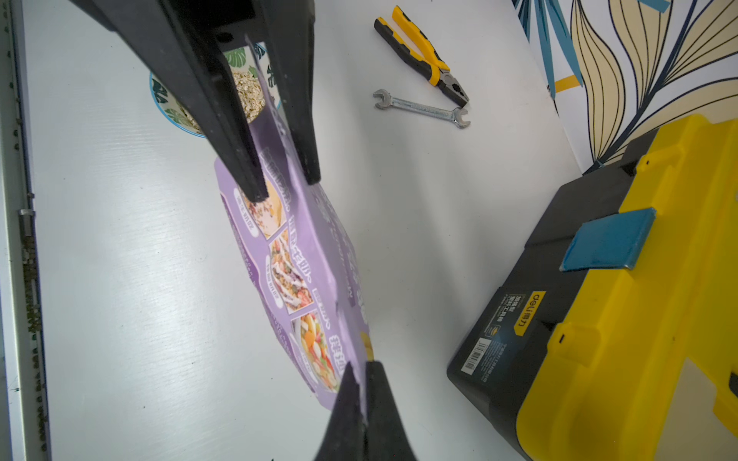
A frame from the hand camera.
To line the gripper up with the wrench near <452, 116>, it needs to move 13.0 centimetres to the right.
To be in line with the yellow-handled pliers near <429, 64>, the fingertips should slide 9.4 centimetres to the right.
From the viewpoint of this photo, the wrench near <452, 116> is 38.8 centimetres away.
For the fingertips to be even with the yellow-handled pliers near <429, 64>, the arm must advance 37.9 centimetres.
The vertical component of the wrench near <452, 116>'s offset from the gripper axis, in the wrist image, is 5.3 centimetres up.
